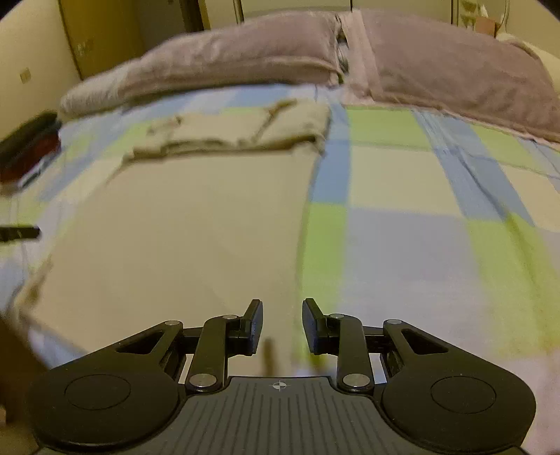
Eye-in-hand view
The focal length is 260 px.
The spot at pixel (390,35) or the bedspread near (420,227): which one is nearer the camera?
The bedspread near (420,227)
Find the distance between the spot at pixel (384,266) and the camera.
Around 8.0 inches
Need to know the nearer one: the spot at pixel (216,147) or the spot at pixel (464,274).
The spot at pixel (464,274)
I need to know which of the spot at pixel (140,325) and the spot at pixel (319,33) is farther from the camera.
The spot at pixel (319,33)
